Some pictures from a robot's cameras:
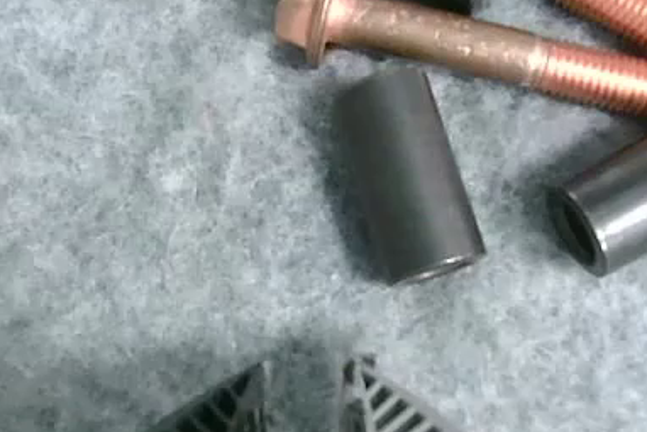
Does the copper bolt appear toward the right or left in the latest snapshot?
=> Right
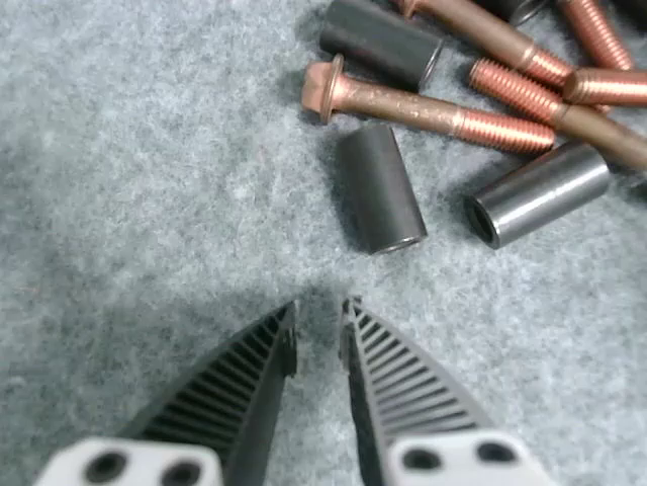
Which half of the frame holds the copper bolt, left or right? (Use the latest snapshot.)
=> Right
